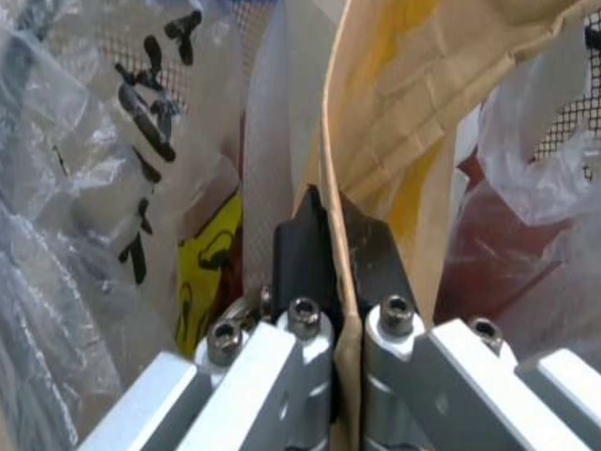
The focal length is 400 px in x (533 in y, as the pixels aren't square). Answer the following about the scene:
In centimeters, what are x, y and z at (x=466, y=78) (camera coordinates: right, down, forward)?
(6.6, -4.4, 16.0)

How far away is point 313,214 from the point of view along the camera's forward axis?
0.421 feet

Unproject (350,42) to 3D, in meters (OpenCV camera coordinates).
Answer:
(0.017, -0.047, 0.135)

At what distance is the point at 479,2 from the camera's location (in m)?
0.15

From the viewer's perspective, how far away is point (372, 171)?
16.9 cm

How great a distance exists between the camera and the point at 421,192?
172 mm

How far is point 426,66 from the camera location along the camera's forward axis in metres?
0.16

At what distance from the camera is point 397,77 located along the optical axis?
163 millimetres

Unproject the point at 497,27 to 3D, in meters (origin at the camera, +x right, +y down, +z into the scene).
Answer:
(0.077, -0.058, 0.156)

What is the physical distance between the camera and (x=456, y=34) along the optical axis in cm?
15.8

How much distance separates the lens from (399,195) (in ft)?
0.56

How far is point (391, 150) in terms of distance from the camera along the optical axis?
16.7cm
